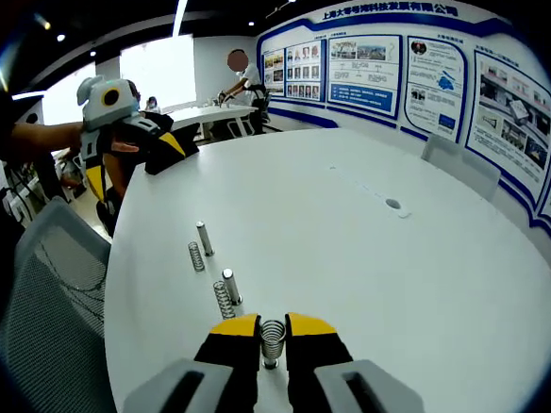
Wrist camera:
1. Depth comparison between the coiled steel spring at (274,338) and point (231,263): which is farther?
point (231,263)
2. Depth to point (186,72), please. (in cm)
330.5 centimeters
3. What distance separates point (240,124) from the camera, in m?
2.125 meters
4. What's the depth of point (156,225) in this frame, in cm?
34.5 centimeters
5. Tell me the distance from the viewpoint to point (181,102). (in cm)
363.4 centimeters
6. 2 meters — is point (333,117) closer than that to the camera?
no
